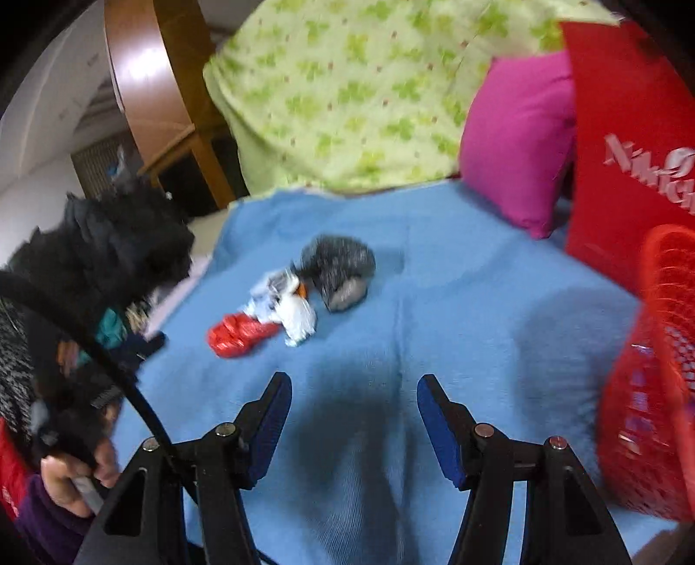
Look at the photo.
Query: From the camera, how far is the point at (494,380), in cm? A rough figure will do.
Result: 21 cm.
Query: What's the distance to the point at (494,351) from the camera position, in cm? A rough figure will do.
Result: 23 cm.
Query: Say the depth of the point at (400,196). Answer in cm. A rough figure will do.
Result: 62 cm.
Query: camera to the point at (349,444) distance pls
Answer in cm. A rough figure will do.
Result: 20 cm.
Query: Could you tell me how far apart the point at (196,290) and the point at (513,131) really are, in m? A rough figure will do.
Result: 0.73 m.
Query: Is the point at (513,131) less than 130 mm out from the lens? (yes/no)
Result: No.
